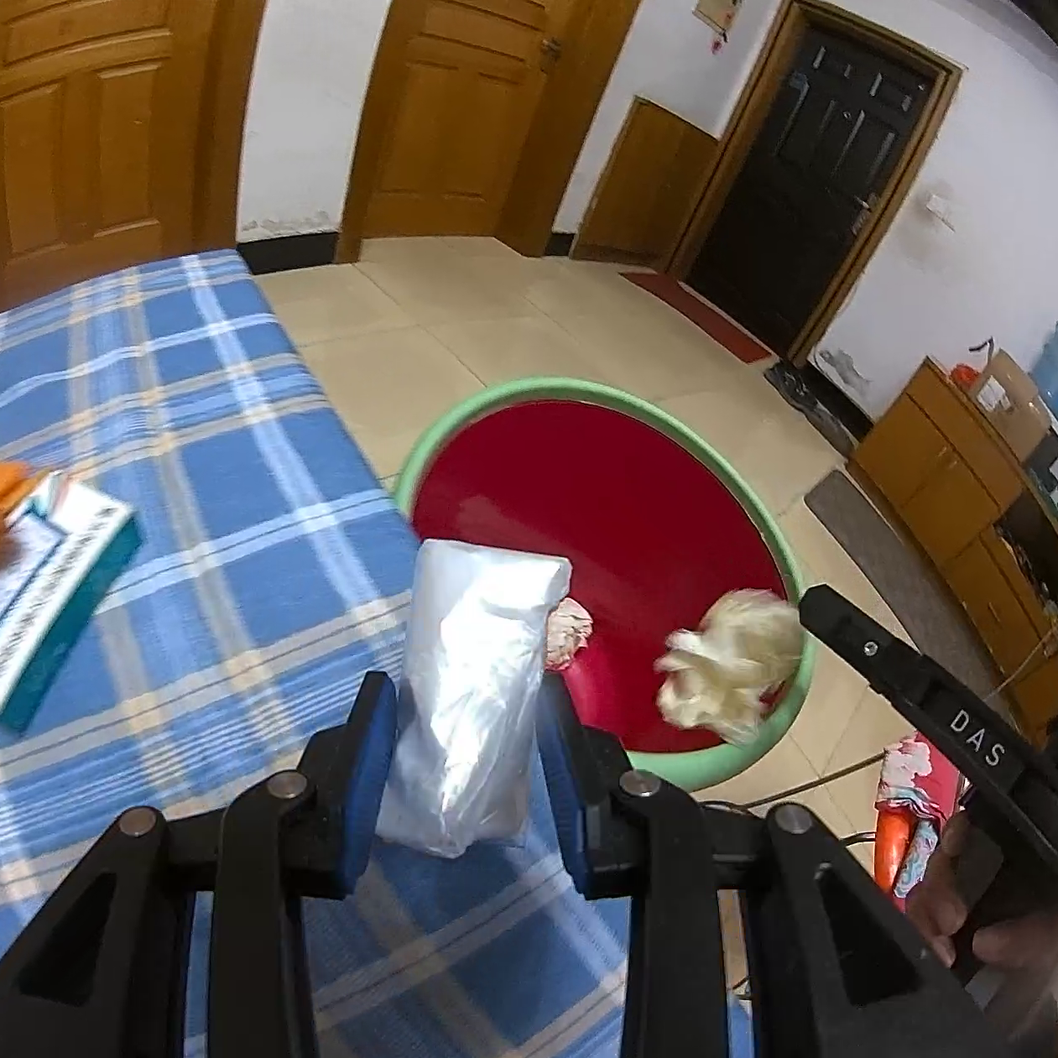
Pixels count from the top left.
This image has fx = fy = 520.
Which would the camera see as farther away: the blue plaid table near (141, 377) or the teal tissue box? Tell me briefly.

It would be the blue plaid table.

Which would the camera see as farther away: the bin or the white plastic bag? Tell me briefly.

It would be the bin.

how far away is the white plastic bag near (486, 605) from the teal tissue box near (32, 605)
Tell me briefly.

Estimated: 14.3 cm.

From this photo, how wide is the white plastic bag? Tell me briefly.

2.7 cm

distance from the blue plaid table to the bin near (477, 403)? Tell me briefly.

Somewhere around 18.4 cm.

